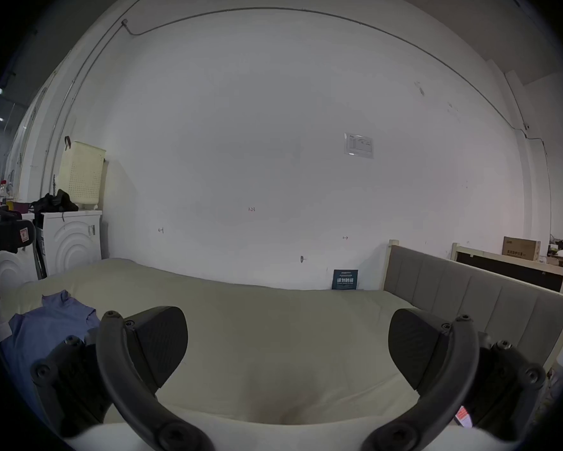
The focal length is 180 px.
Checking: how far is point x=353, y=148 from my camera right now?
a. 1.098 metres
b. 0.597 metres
a
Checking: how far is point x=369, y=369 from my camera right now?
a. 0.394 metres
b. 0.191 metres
a
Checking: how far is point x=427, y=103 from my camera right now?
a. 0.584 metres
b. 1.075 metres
b
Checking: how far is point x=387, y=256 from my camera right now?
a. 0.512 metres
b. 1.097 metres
b
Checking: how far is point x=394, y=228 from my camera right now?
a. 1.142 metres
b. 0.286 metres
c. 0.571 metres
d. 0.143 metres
a
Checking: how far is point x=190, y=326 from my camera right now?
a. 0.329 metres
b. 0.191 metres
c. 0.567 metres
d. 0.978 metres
c
